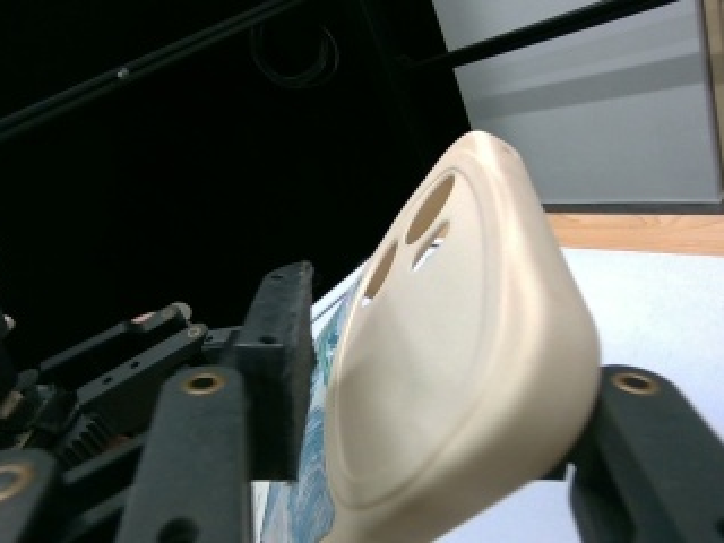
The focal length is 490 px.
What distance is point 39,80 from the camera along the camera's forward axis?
1.019 meters

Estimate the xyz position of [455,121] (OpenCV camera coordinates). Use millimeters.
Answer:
(293, -471, 1548)

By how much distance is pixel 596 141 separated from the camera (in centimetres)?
149.4

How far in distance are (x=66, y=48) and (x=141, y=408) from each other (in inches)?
46.06

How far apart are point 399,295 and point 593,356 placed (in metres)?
0.054

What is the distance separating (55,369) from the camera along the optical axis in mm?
174

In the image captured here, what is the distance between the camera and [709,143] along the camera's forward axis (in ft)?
4.275

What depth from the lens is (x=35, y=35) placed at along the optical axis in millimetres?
1007

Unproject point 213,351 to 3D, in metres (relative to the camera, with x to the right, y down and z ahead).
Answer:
(-0.054, 0.029, 0.176)

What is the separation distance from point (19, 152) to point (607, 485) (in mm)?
1241

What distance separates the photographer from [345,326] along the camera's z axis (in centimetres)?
13.5

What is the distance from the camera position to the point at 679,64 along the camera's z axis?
4.056 ft

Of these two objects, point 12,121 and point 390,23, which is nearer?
point 12,121

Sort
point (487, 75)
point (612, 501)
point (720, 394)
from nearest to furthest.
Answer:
1. point (612, 501)
2. point (720, 394)
3. point (487, 75)

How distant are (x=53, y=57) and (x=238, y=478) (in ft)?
4.166

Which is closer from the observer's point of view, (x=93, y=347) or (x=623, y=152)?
(x=93, y=347)

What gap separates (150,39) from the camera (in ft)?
3.751
